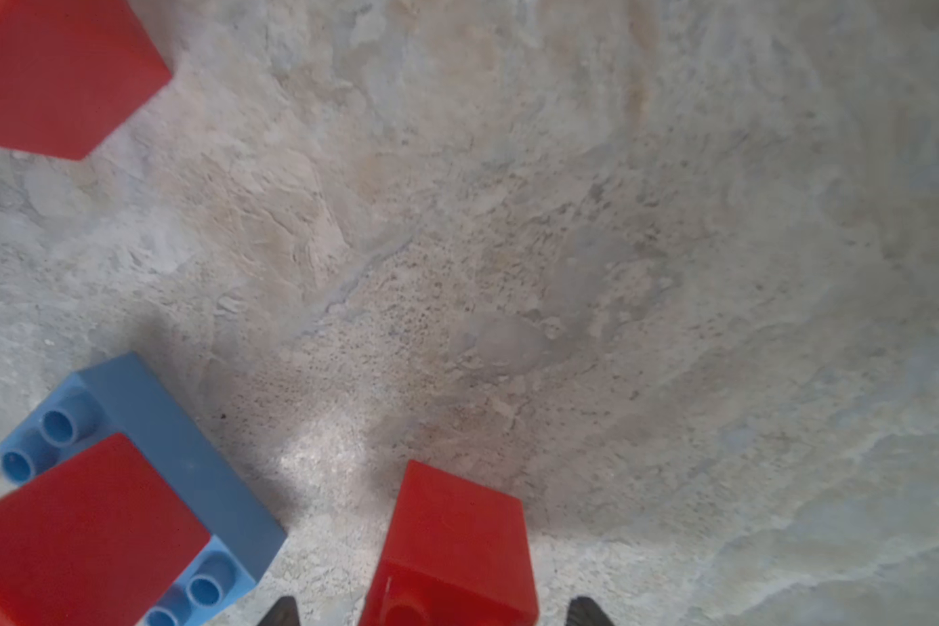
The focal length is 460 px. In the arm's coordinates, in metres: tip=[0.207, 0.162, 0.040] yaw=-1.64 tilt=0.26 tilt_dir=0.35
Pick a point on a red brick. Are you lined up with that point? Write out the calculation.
Red brick: at (450, 601)
Spot straight below the gripper: (438, 614)
Error right in the image ~ 0.003 m
Error up in the image ~ 0.009 m
Image right, in the arm's axes = (cos(yaw), sin(yaw)) = (cos(-1.64), sin(-1.64)) = (-0.069, -0.998)
Image up, in the arm's axes = (-sin(yaw), cos(yaw)) = (0.998, -0.069)
Move = error right * image right + error up * image up = 0.003 * (-0.069, -0.998) + 0.009 * (0.998, -0.069) = (0.009, -0.004) m
Target = tip + move = (0.207, 0.162) + (0.009, -0.004) = (0.216, 0.158) m
Distance to move = sqrt(0.009**2 + (-0.004)**2) = 0.010 m
Lined up (within 0.02 m)? 0.010 < 0.02, so yes
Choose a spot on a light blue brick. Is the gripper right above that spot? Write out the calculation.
Light blue brick: at (198, 460)
Spot straight below the gripper: (438, 614)
Error right in the image ~ -0.064 m
Error up in the image ~ 0.019 m
Image right, in the arm's axes = (cos(yaw), sin(yaw)) = (cos(-1.64), sin(-1.64)) = (-0.069, -0.998)
Image up, in the arm's axes = (-sin(yaw), cos(yaw)) = (0.998, -0.069)
Move = error right * image right + error up * image up = -0.064 * (-0.069, -0.998) + 0.019 * (0.998, -0.069) = (0.023, 0.063) m
Target = tip + move = (0.207, 0.162) + (0.023, 0.063) = (0.230, 0.225) m
Distance to move = sqrt(0.023**2 + 0.063**2) = 0.067 m
Lined up (within 0.02 m)? 0.067 >= 0.02, so no
